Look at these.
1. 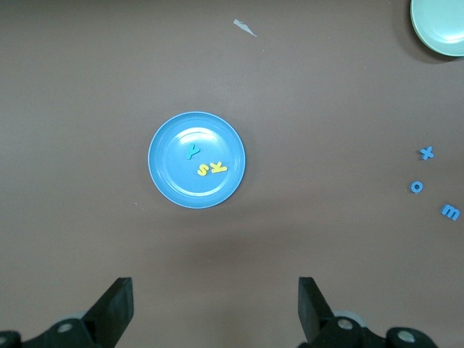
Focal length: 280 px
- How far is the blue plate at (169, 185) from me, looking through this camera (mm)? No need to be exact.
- approx. 588 millimeters
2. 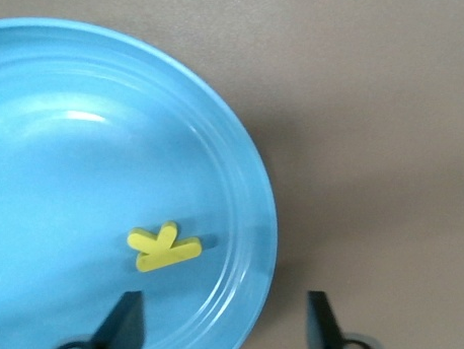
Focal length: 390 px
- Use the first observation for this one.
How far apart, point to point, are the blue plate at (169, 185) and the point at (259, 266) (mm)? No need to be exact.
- approx. 265 millimeters
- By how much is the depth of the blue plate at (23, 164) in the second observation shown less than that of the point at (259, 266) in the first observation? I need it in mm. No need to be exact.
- 436 millimeters
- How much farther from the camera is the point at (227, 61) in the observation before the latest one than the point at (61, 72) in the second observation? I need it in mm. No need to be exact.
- 397 millimeters
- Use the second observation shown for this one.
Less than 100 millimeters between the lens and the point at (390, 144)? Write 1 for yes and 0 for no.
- 0
